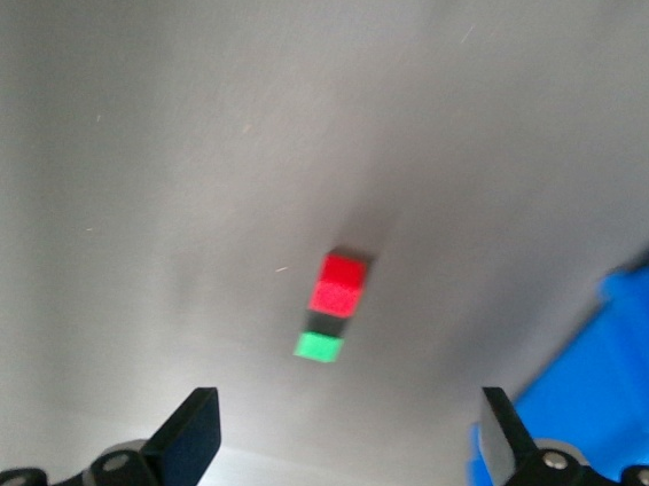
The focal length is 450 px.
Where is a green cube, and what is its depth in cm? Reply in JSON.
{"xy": [319, 347], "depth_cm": 40.1}
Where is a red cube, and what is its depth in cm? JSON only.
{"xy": [339, 284], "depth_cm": 35.6}
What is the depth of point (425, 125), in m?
0.309
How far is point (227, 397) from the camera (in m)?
0.528
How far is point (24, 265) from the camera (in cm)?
40.6
